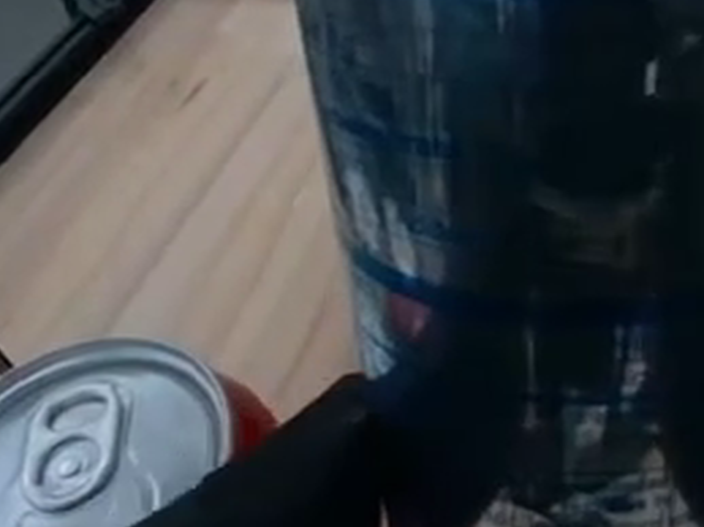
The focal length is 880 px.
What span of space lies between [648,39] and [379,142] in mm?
25

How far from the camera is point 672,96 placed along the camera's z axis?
0.066 metres

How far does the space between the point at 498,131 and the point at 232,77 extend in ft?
1.615

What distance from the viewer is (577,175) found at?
0.227ft

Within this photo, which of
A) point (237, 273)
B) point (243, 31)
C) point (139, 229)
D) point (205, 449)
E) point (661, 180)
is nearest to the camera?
point (661, 180)

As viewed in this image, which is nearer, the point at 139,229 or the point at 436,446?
the point at 436,446

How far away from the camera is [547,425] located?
0.079 m

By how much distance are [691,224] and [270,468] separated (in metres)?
0.042

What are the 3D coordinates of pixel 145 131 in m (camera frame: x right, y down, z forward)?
(-0.113, -0.074, 0.524)

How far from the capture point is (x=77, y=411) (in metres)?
0.164

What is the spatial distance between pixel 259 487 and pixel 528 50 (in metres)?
0.042

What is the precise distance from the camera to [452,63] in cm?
6.9

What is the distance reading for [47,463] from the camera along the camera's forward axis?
0.518 ft

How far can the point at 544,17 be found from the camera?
65 mm

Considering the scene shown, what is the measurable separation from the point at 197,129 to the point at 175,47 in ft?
0.308

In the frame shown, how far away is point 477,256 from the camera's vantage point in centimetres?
7.5

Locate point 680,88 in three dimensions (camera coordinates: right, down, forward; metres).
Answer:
(0.026, -0.014, 0.065)

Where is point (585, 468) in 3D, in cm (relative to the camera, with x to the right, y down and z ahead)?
(2.2, 1.9, 7.9)

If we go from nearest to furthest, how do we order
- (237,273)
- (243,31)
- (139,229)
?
(237,273)
(139,229)
(243,31)

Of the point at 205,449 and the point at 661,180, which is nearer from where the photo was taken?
the point at 661,180

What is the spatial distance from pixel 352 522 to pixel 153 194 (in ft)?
1.348

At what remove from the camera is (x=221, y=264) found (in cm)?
43.4

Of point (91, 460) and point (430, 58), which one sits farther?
point (91, 460)
